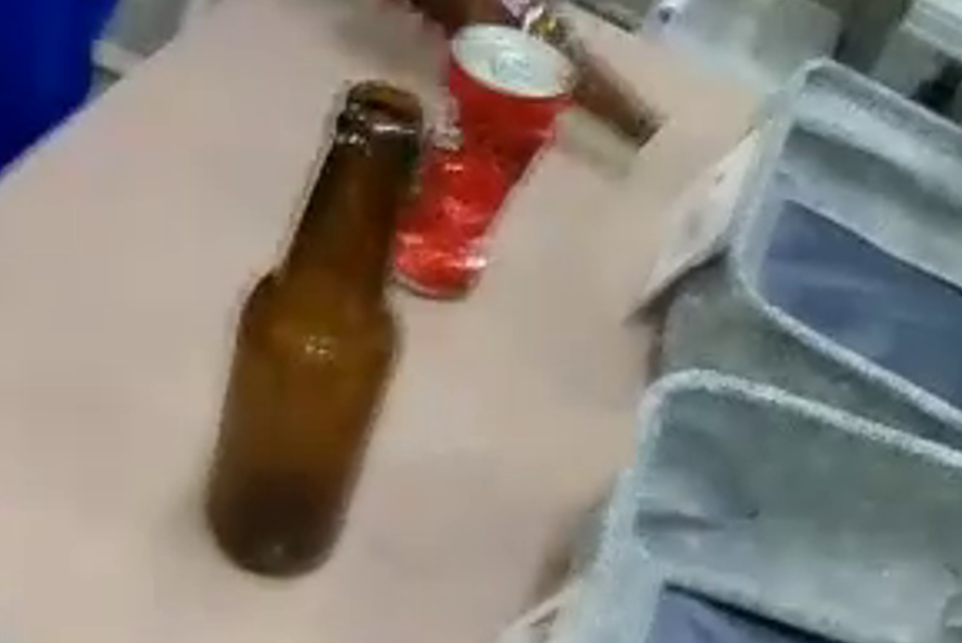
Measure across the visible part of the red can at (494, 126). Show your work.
Real size ≈ 12.8 cm
Endpoints: (449, 298), (520, 30)
Apparent size = √((520 − 449)² + (298 − 30)²) = 277 px
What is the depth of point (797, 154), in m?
0.74
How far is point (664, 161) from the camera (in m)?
0.73
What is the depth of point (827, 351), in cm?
51.1
